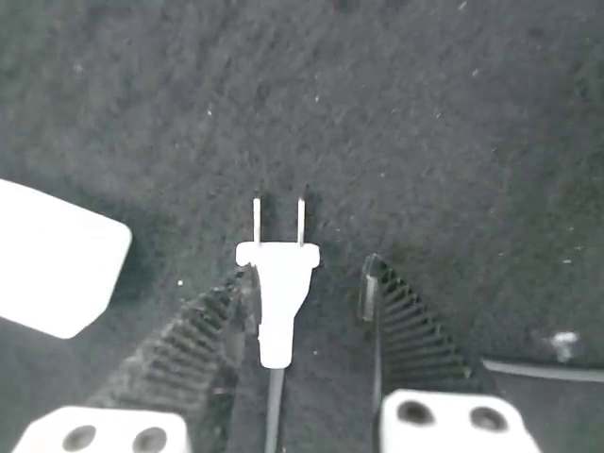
Please report the distance between the lens and the white outlet socket at (50, 260).
Answer: 0.117 m
Give the depth of the spot at pixel (111, 144) relative to the camera.
Answer: 0.122 m
Looking at this photo, is the spot at pixel (355, 431) or the white two-prong plug at (276, 292) farther from where the picture was taken?
Answer: the spot at pixel (355, 431)
I'd like the distance from the camera to the spot at pixel (138, 313).
Answer: 0.134 m
